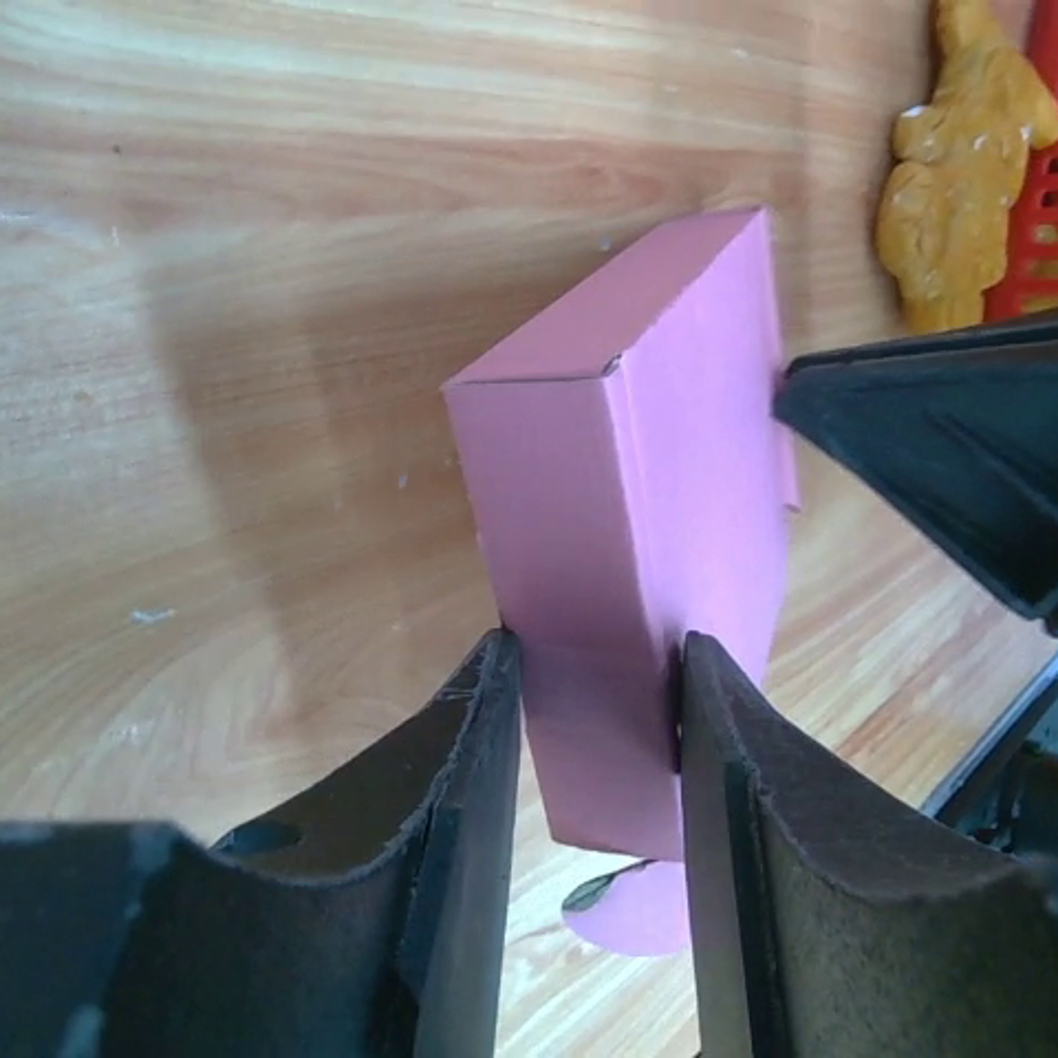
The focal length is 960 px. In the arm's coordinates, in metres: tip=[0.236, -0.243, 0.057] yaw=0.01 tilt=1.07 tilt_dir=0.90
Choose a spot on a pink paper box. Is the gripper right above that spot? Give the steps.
Pink paper box: pixel (622, 441)
Where the gripper would land: (387, 597)
Error right in the picture ~ -0.015 m (measured in the arm's xy plane; from this camera angle, the point appears right of the landing spot)
Error up in the picture ~ 0.033 m
Picture right, in the arm's axes = (cos(yaw), sin(yaw)) = (cos(0.01), sin(0.01)) = (1.000, 0.010)
Picture up, in the arm's axes = (-sin(yaw), cos(yaw)) = (-0.010, 1.000)
Move = error right * picture right + error up * picture up = -0.015 * (1.000, 0.010) + 0.033 * (-0.010, 1.000) = (-0.015, 0.033) m
Target = tip + move = (0.236, -0.243) + (-0.015, 0.033) = (0.221, -0.210) m
Distance to move = sqrt((-0.015)**2 + 0.033**2) = 0.036 m
Lined up (within 0.02 m)? 0.036 >= 0.02, so no
